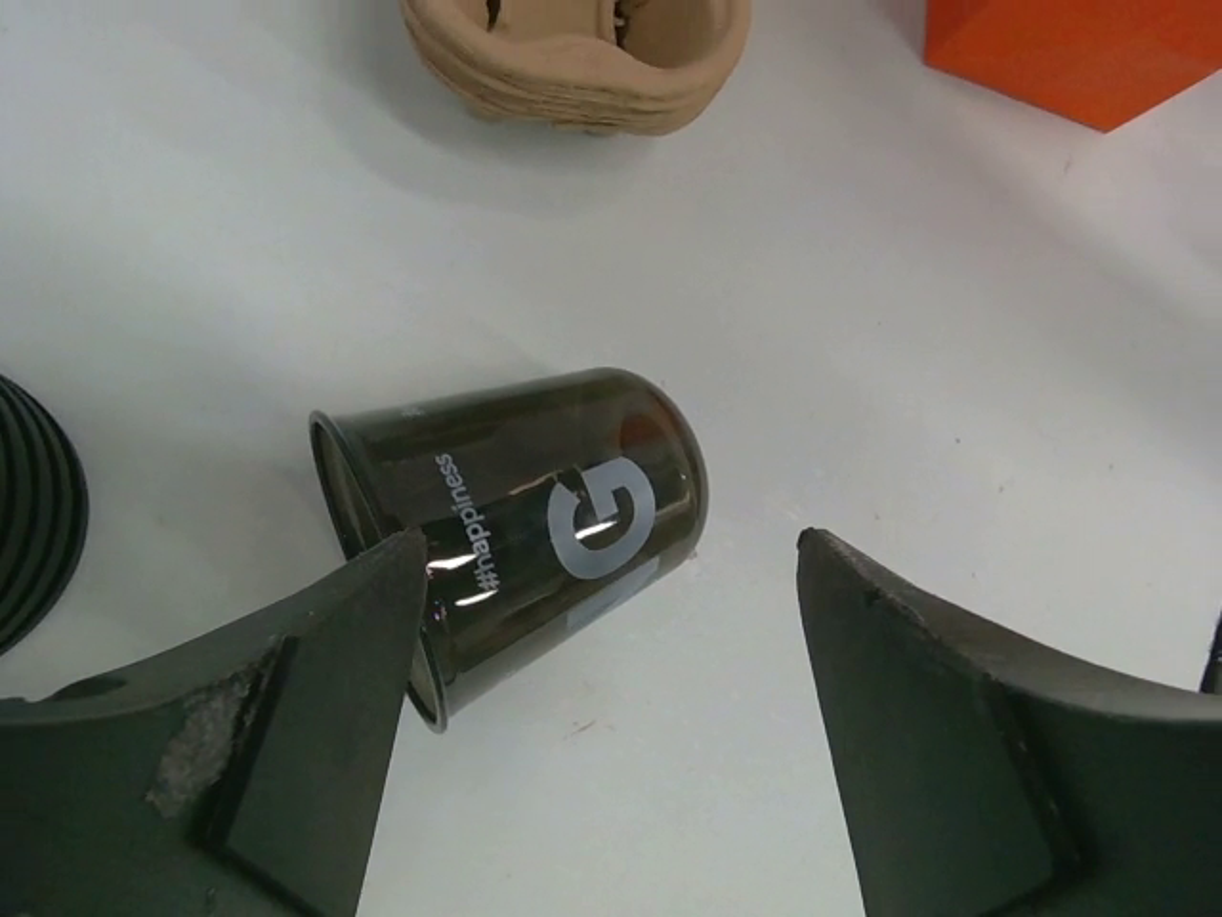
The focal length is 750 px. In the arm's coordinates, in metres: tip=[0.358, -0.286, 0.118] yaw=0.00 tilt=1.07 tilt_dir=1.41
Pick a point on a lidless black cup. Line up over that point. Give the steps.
Lidless black cup: at (554, 495)
Going straight down, the gripper lands at: (574, 559)
Gap right in the image ≈ -0.005 m
Gap up in the image ≈ 0.015 m
Image right, in the arm's axes = (cos(yaw), sin(yaw)) = (cos(0.00), sin(0.00)) = (1.000, 0.000)
Image up, in the arm's axes = (-sin(yaw), cos(yaw)) = (0.000, 1.000)
Move = gap right · image right + gap up · image up = -0.005 · (1.000, 0.000) + 0.015 · (0.000, 1.000) = (-0.005, 0.015) m
Goal = tip + move = (0.358, -0.286) + (-0.005, 0.015) = (0.353, -0.271) m
Distance to move = √((-0.005)² + 0.015²) = 0.016 m
Lined up already (within 0.02 m)? 0.016 < 0.02, so yes
